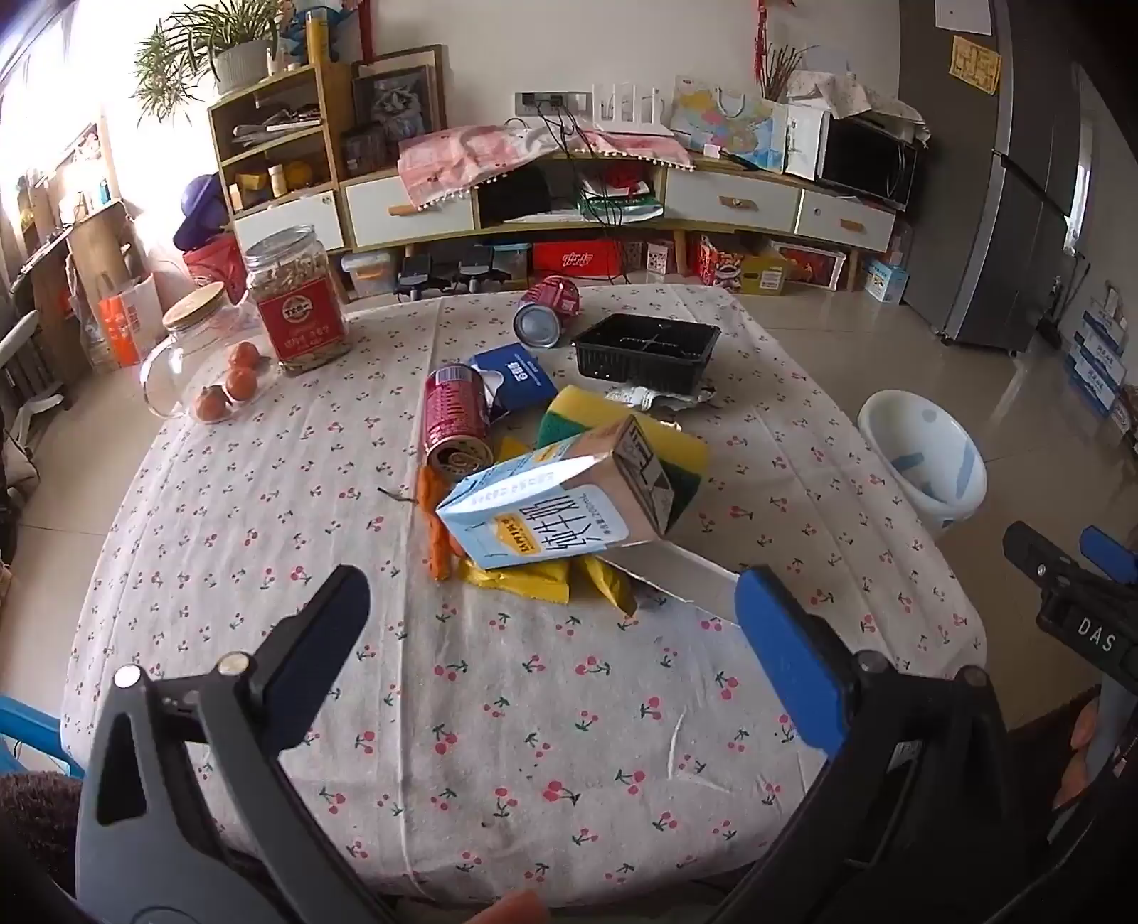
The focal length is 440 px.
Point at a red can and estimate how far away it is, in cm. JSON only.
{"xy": [455, 418], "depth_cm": 30.1}
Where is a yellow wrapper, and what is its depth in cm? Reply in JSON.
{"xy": [540, 580], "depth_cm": 24.7}
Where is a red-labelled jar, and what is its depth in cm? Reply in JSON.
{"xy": [299, 305], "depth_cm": 38.5}
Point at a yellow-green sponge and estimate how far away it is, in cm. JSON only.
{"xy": [670, 447], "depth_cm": 21.8}
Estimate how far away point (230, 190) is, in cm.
88.7
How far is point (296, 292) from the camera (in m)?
0.375
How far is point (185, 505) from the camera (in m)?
0.300
